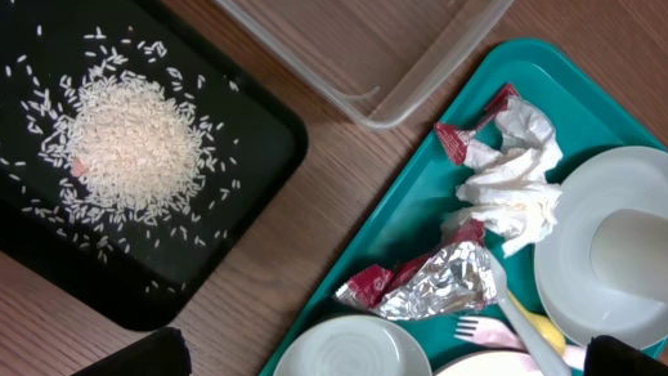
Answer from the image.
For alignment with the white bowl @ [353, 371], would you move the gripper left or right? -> left
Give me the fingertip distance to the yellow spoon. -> around 30.6 cm
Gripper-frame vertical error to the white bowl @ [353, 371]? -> down by 20.7 cm
